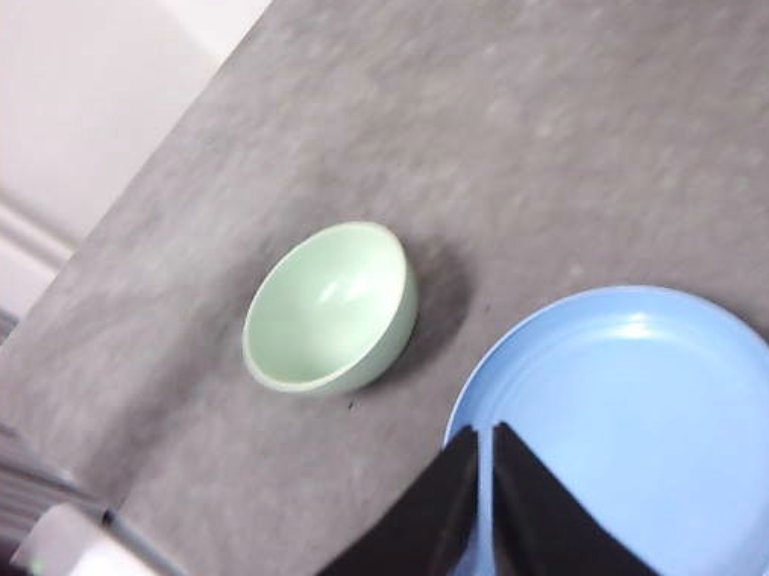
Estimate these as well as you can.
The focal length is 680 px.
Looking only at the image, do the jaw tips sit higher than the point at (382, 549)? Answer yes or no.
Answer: yes
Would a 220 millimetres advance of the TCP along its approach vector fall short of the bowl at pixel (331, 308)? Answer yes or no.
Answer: yes
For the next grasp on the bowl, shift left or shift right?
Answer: left
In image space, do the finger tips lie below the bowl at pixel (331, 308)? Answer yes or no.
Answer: yes
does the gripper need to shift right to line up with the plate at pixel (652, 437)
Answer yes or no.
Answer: yes
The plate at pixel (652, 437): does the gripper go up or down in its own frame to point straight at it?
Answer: down
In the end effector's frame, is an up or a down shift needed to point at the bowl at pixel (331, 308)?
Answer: down
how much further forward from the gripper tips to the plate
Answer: 220 millimetres
